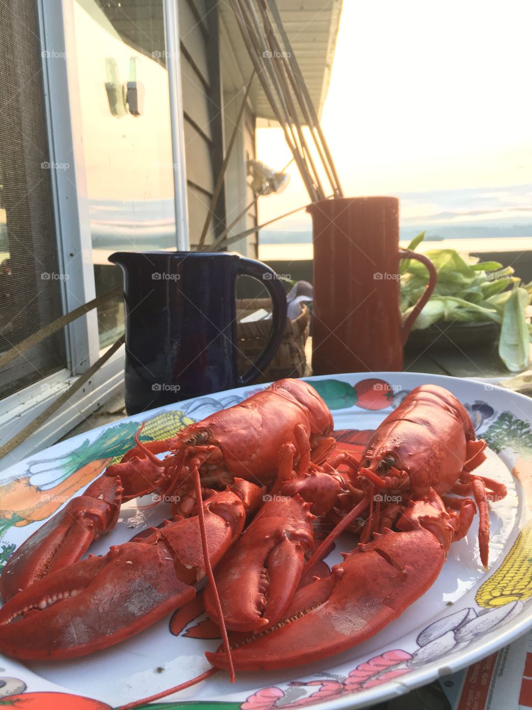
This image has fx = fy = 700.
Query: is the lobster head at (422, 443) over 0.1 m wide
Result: No.
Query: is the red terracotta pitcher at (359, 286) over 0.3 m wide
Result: No.
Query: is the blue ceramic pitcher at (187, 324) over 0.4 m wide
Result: No.
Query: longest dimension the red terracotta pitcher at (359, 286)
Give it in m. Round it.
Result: I make the red terracotta pitcher at (359, 286) about 0.19 m.
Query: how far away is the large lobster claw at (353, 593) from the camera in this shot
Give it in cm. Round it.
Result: Close to 40 cm.
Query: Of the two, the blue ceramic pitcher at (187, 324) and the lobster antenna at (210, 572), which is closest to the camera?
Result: Looks like the lobster antenna.
